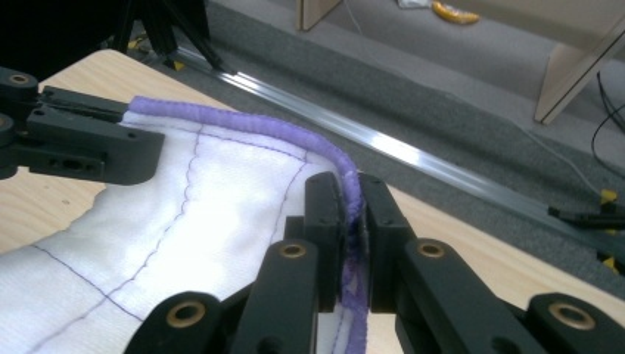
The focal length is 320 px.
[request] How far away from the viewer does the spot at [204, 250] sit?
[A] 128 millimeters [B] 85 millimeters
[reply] A
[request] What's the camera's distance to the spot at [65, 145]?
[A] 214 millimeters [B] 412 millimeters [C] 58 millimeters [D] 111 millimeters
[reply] D
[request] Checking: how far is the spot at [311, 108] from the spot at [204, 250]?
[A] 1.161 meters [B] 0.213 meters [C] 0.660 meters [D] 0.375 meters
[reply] A
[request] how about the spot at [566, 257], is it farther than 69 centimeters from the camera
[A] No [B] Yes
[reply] B
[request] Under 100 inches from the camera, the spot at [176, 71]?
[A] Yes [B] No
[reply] A
